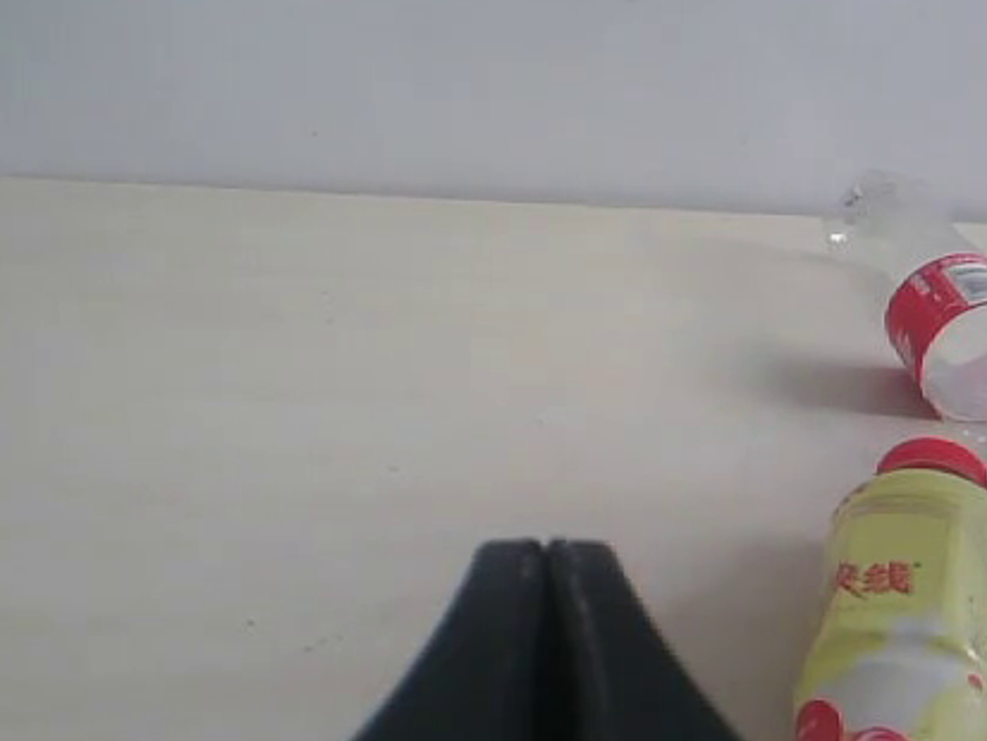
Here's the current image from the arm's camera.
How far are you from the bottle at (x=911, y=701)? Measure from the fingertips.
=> Roughly 21.6 cm
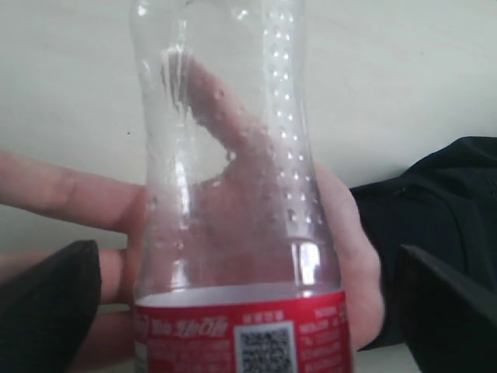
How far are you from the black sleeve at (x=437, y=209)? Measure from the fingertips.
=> Roughly 11.7 cm
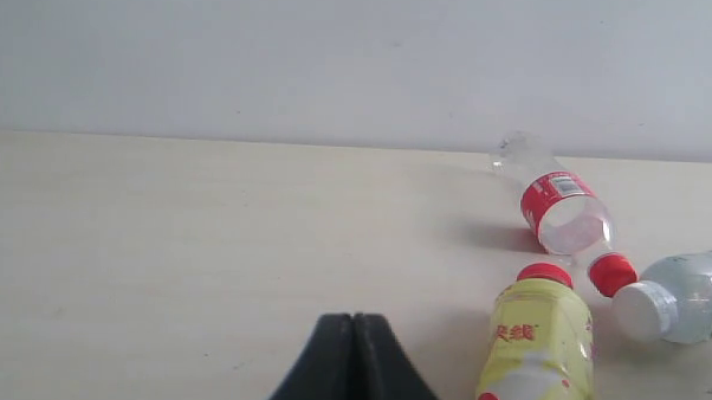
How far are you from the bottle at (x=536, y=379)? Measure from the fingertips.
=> Roughly 22.3 cm
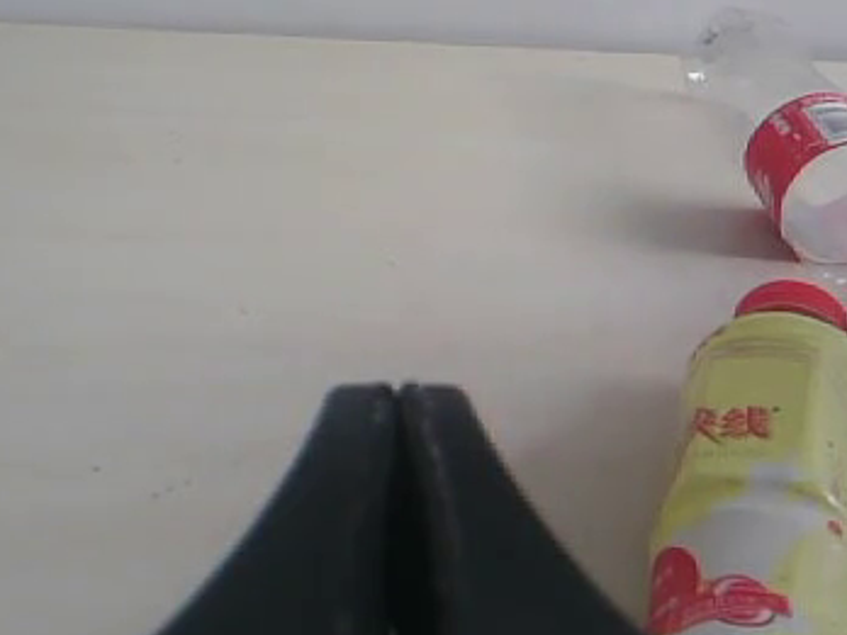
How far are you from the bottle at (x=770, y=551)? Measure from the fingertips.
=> Roughly 21.5 cm
